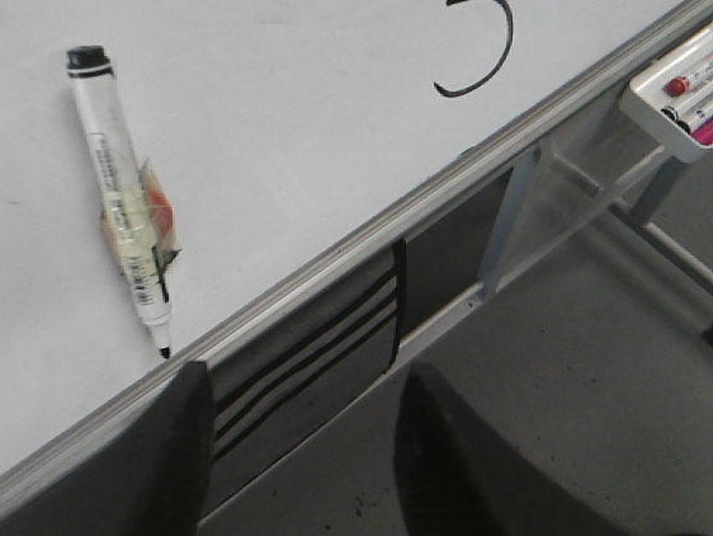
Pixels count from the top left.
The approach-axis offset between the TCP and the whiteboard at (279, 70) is 18.8 cm.
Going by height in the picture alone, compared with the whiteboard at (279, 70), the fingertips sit lower.
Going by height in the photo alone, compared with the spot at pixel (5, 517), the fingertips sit higher.
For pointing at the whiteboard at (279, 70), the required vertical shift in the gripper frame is up.
